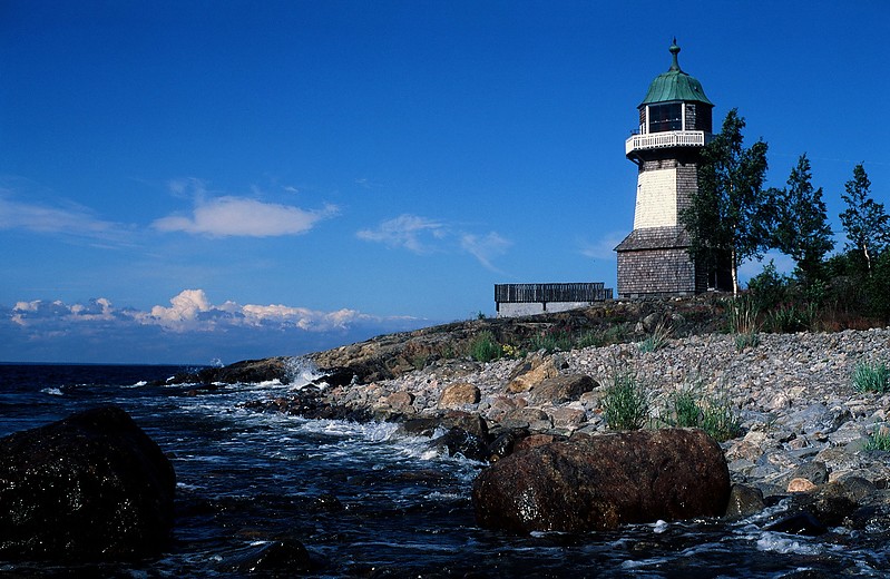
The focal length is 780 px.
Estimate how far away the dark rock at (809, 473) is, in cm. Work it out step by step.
Edge pixels: (792, 473), (829, 472)
Actual size ~ 32.4 cm
Apparent size = sqrt((829 - 792)**2 + (473 - 472)**2) = 37 px
Distance from the camera = focal length * actual size / apparent size = 780 * 32.4 / 37 = 683.0 cm
